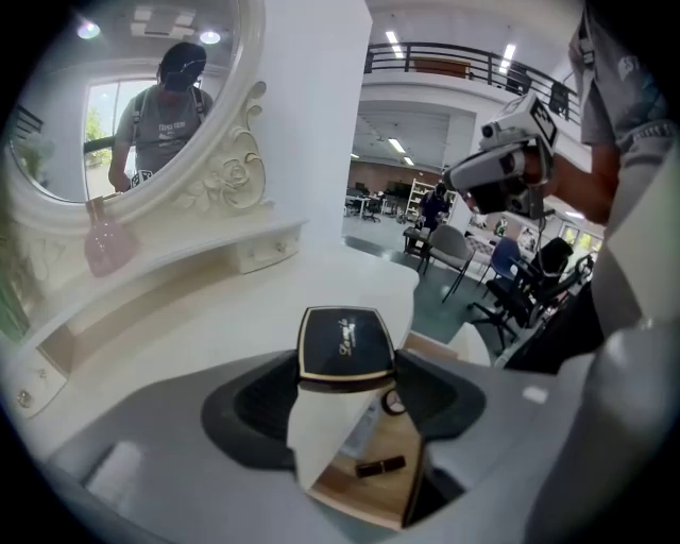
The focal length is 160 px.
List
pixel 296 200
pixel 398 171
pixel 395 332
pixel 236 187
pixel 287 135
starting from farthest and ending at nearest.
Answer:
pixel 398 171 → pixel 296 200 → pixel 287 135 → pixel 236 187 → pixel 395 332

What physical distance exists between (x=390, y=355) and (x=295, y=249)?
0.37 metres

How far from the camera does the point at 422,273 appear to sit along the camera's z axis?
7.282ft

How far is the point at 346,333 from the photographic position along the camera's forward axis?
10.0cm

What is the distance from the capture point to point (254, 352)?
6.95 inches

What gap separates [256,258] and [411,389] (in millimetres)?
332

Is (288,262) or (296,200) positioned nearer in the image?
(288,262)

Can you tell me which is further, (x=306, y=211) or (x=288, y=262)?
(x=306, y=211)

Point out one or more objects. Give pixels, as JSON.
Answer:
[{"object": "dark tube", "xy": [380, 466]}]

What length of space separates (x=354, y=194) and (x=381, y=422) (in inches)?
216.52

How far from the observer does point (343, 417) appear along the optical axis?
0.434ft

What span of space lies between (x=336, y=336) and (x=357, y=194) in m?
5.48

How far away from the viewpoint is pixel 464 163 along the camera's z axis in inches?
5.27

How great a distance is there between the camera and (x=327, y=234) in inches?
32.63

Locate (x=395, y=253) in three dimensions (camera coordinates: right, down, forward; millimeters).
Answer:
(973, -416, 2854)

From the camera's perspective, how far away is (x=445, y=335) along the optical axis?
1288mm

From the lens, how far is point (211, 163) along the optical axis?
226 millimetres

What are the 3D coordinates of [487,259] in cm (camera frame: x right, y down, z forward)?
(237.2, -26.7, 210.4)
